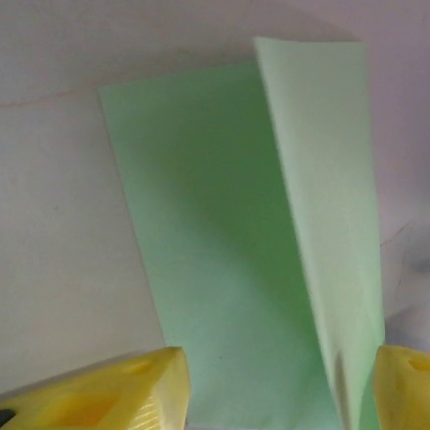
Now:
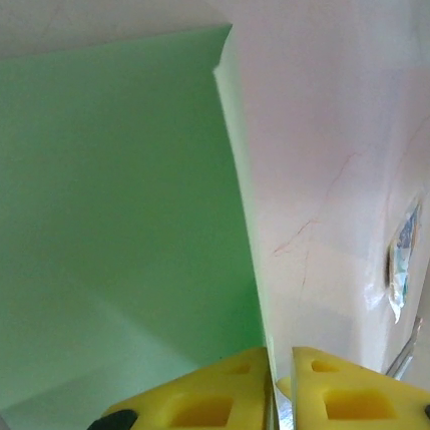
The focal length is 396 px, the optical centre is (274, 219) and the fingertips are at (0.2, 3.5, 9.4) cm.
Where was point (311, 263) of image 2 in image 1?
[406, 264]
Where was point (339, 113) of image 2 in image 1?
out of view
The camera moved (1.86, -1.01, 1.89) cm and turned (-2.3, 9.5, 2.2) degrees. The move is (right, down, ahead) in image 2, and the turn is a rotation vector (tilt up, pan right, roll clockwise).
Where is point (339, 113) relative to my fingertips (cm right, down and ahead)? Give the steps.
Same point in image 1: out of view, so can't triangulate
Depth by eye ≈ 20.7 cm
Right of the camera = (x - centre x) × depth / focal length = (339 - 274) × 20.7 / 396 = 3.4 cm
Down from the camera = (y - centre y) × depth / focal length = (113 - 219) × 20.7 / 396 = -5.5 cm
Offset = (right, down, depth) - fingertips = (3.4, -5.5, 20.7) - (0.2, 3.5, 9.4) = (3.2, -9.0, 11.3) cm
Is that point where the fingertips would close? no
